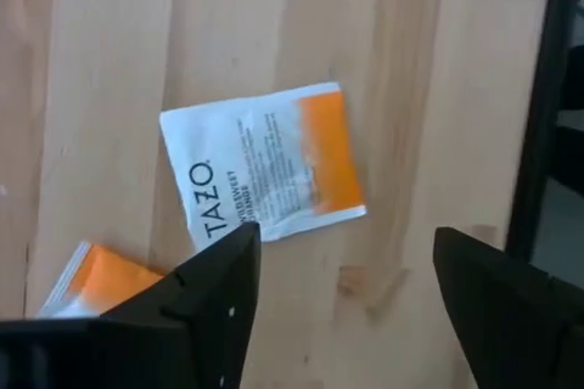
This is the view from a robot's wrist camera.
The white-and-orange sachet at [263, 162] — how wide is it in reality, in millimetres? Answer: about 85mm
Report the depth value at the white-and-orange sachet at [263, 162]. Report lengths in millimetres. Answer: about 187mm
